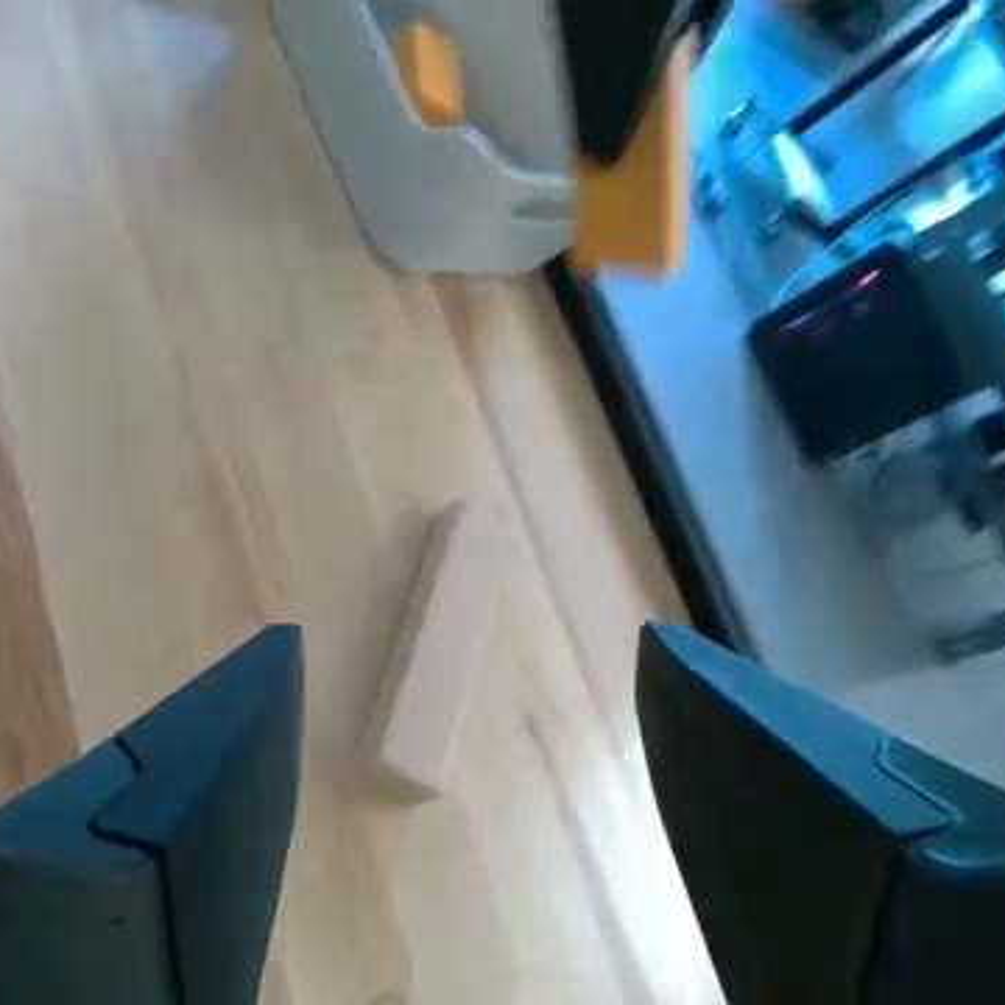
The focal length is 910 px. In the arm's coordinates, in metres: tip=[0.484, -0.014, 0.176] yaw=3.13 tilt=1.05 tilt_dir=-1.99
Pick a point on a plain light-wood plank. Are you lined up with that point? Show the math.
Plain light-wood plank: pixel (422, 685)
Where the gripper would land if it went straight down: (37, 882)
Error right in the image ≈ 0.121 m
Error up in the image ≈ 0.080 m
Image right, in the arm's axes = (cos(yaw), sin(yaw)) = (cos(3.13), sin(3.13)) = (-1.000, 0.012)
Image up, in the arm's axes = (-sin(yaw), cos(yaw)) = (-0.012, -1.000)
Move = error right × image right + error up × image up = 0.121 × (-1.000, 0.012) + 0.080 × (-0.012, -1.000) = (-0.122, -0.079) m
New position = tip + move = (0.484, -0.014) + (-0.122, -0.079) = (0.362, -0.093) m
Length of the move = √((-0.122)² + (-0.079)²) = 0.145 m
Lined up (within 0.02 m)? 0.145 ≥ 0.02, so no
